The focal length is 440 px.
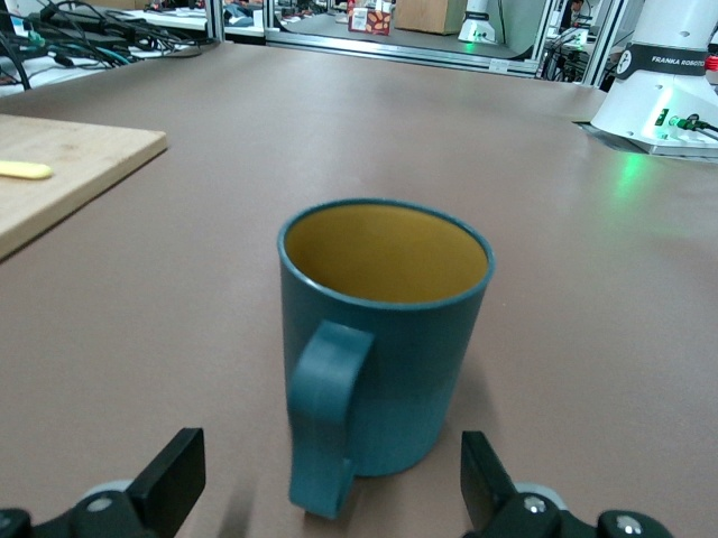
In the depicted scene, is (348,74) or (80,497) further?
(348,74)

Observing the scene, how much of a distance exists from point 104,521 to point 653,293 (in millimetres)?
373

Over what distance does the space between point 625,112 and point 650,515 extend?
731mm

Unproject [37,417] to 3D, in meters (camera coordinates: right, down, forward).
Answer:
(-0.146, 0.065, 0.193)

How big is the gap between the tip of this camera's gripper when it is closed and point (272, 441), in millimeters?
46

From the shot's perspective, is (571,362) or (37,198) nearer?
(571,362)

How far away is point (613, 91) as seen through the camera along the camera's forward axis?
75.4 centimetres

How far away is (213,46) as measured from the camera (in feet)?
4.079

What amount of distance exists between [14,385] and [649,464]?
304 millimetres

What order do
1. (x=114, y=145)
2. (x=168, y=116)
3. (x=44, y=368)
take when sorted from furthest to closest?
1. (x=168, y=116)
2. (x=114, y=145)
3. (x=44, y=368)

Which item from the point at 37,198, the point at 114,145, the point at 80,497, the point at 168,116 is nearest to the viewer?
the point at 80,497

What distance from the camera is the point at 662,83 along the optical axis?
2.245 ft

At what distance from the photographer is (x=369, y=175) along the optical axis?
492mm

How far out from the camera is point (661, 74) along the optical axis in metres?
0.685

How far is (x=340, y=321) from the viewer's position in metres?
0.137

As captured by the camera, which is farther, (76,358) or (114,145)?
(114,145)

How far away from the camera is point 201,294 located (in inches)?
11.02

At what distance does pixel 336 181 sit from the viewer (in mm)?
469

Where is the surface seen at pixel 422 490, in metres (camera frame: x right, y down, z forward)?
(0.025, 0.092, 0.184)

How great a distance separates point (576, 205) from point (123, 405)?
0.460 metres

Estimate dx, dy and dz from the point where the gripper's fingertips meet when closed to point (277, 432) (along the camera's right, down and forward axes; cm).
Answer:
(-2.9, 1.1, 3.6)

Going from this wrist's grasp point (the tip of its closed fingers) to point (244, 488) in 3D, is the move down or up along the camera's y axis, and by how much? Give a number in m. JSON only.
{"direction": "down", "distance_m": 0.025}

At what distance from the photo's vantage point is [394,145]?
0.599 metres

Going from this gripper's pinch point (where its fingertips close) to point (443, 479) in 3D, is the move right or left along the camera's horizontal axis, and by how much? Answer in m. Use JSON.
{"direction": "right", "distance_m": 0.046}

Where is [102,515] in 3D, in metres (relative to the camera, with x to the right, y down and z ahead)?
(-0.060, 0.056, 0.099)

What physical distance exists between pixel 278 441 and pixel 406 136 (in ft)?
1.765

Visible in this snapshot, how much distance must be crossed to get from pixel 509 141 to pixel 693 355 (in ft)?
1.567
